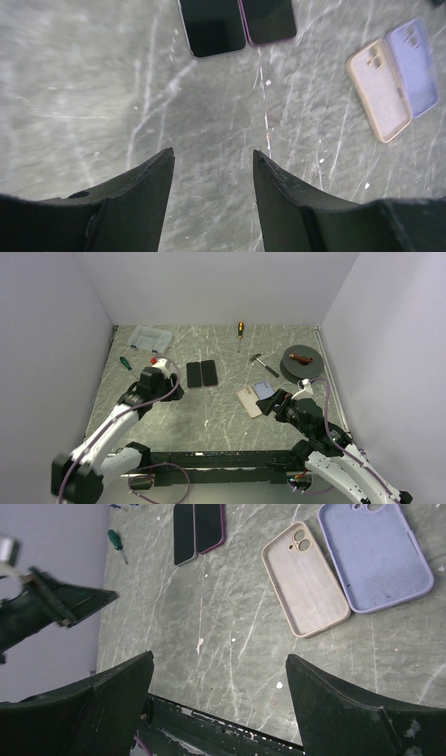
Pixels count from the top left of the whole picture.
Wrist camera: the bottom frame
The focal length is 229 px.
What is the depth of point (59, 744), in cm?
6.8
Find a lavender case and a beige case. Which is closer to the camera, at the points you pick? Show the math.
Lavender case: at (376, 556), depth ~ 25.0 cm
Beige case: at (305, 580), depth ~ 30.4 cm
Depths: 25.0 < 30.4
Closer to the camera: lavender case
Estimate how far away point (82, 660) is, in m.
0.754
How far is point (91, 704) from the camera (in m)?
0.083
